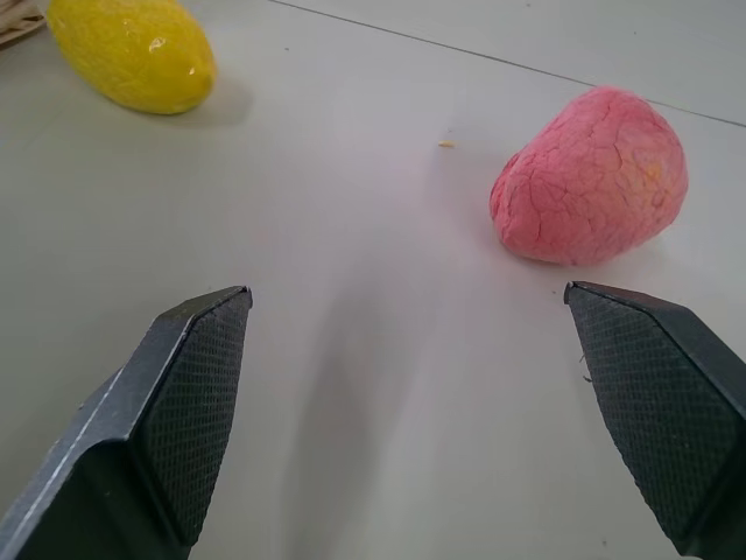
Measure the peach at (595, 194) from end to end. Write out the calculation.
True size ≈ 5.5 cm
Edge pixels: (538, 133), (641, 243)
Size in the image = √((641 - 538)² + (243 - 133)²) = 151 px
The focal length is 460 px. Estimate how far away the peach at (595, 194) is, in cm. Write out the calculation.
Depth = focal length · true size / size in the image = 460 · 5.5 / 151 = 16.8 cm
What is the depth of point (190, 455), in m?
0.07
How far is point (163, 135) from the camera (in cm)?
20.4
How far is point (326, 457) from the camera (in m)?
0.12
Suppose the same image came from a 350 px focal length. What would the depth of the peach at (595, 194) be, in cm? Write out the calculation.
Depth = focal length · true size / size in the image = 350 · 5.5 / 151 = 12.7 cm
